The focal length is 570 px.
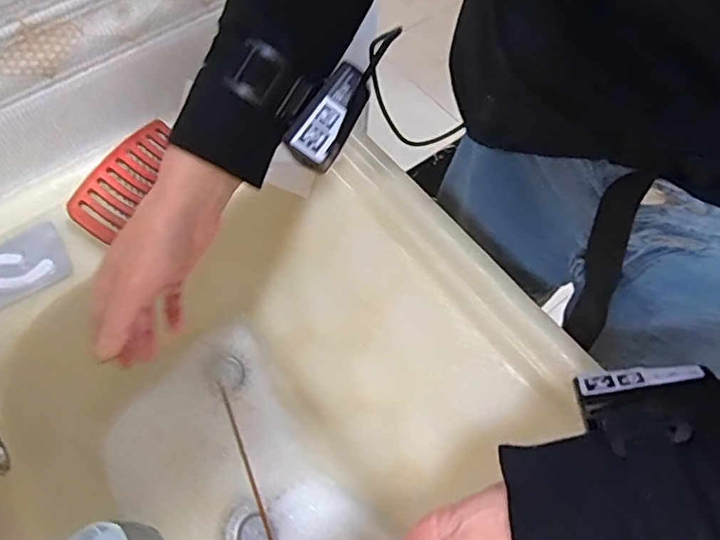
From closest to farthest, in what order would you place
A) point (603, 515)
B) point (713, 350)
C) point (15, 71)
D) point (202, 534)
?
point (603, 515)
point (15, 71)
point (713, 350)
point (202, 534)

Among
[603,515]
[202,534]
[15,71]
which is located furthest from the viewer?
[202,534]

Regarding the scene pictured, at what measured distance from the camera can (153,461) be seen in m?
0.533

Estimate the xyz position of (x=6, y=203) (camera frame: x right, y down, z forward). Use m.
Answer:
(-0.317, -0.060, 0.486)

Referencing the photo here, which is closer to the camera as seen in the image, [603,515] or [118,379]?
[603,515]

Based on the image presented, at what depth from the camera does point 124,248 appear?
1.216 ft

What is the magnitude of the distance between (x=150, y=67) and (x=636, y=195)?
410 mm

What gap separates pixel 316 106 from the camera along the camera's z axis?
359 mm

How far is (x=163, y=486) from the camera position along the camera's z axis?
528mm

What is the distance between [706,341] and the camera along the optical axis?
46.4 cm

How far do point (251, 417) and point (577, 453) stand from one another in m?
0.352

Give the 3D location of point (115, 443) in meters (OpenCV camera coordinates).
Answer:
(-0.230, 0.163, 0.522)

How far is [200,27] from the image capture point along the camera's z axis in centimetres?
50.4

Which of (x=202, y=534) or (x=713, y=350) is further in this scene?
(x=202, y=534)

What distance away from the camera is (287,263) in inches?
21.78

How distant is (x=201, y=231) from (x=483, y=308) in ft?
0.788

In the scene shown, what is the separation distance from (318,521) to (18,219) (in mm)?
386

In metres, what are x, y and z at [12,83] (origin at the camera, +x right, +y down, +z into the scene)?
(-0.274, -0.147, 0.425)

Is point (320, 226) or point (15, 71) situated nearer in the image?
point (15, 71)

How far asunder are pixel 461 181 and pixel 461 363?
0.244m

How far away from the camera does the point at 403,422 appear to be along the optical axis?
1.737 feet

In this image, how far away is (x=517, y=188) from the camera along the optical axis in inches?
20.27

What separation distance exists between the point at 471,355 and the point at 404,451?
0.119 meters
